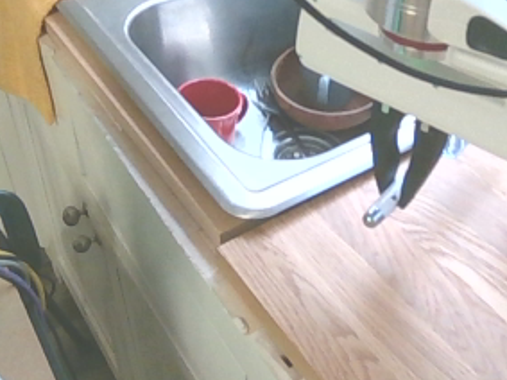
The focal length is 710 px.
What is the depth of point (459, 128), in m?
0.480
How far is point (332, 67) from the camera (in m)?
0.537
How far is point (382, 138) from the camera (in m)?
0.545
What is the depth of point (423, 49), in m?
0.460
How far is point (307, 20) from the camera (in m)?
0.533
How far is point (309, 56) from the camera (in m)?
0.549
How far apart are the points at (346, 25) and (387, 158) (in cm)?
11.1
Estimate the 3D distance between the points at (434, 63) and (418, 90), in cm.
2.5
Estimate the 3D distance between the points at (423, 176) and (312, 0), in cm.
16.0
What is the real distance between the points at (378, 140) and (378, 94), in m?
0.048
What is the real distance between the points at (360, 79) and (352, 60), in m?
0.016
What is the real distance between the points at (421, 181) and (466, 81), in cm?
11.9
